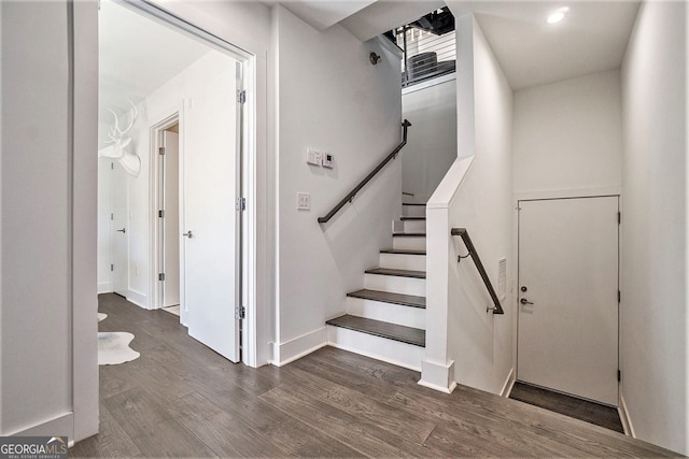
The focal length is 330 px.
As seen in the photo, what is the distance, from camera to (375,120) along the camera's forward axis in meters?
3.33

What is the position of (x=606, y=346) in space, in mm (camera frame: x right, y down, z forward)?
(2745, 1229, 3410)

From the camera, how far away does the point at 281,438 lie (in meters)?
1.53

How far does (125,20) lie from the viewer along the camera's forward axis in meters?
2.59

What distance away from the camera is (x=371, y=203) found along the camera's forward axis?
3258mm

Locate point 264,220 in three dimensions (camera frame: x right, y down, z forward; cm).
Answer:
(-56, -6, 228)

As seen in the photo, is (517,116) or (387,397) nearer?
(387,397)

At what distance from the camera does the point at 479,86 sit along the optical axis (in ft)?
8.38

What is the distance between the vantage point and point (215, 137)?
258 centimetres

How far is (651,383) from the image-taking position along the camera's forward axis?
192cm

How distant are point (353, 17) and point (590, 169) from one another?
2902 mm

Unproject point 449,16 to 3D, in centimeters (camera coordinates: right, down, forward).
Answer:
(138, -281, 429)

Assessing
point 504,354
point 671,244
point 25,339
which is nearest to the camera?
point 25,339

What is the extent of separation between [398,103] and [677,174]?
2733 mm

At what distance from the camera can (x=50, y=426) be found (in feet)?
4.52

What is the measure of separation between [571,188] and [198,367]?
4.01 meters

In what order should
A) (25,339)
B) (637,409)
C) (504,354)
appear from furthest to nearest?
(504,354) → (637,409) → (25,339)

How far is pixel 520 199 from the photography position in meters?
3.88

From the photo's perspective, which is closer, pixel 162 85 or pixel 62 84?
pixel 62 84

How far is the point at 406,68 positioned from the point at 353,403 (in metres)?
4.53

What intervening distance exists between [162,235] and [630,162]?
4.82 meters

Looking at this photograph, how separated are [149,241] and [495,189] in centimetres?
392

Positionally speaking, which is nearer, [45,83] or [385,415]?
[45,83]
